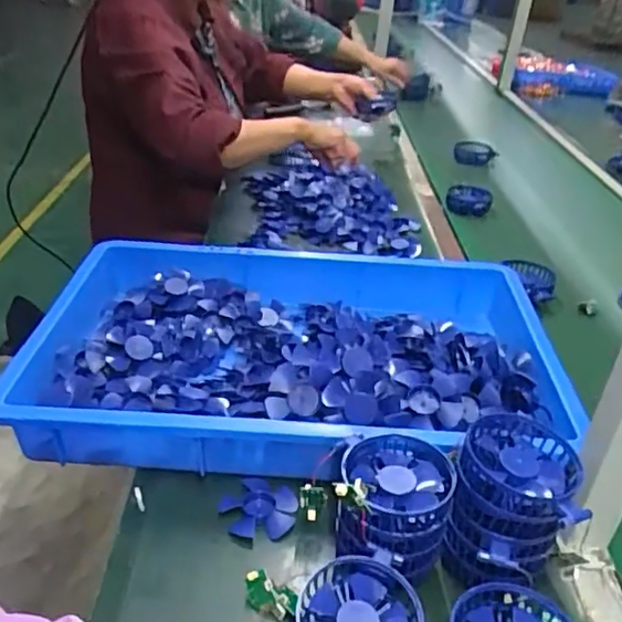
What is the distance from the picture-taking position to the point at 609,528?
544 millimetres

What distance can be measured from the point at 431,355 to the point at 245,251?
34.2 centimetres

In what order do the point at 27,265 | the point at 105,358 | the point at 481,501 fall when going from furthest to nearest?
the point at 27,265 > the point at 105,358 > the point at 481,501

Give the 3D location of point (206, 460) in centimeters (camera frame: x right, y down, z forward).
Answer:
(-10.1, 14.4, 60.3)

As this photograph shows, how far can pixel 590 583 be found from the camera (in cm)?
53.7

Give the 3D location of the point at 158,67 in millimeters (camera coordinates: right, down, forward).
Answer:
(-279, -440, 1194)

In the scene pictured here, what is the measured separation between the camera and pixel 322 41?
79.64 inches

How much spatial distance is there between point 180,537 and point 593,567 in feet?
1.21

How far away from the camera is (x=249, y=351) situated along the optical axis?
0.75 meters

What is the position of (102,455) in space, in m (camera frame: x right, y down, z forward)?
(-0.206, 0.142, 0.613)

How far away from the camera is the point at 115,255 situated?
88.0 cm

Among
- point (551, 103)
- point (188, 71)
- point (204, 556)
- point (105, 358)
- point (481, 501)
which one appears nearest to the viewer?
point (481, 501)

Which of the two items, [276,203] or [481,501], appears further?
[276,203]

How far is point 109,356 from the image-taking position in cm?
71.2

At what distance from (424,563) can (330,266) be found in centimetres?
47.2

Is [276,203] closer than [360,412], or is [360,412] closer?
[360,412]

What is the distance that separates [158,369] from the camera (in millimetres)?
714

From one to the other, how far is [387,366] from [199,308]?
1.019 ft

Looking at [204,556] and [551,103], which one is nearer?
[204,556]

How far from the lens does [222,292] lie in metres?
0.88

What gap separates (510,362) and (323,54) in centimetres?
157.7

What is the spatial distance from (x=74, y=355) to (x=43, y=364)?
0.04m

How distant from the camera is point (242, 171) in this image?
129.0cm
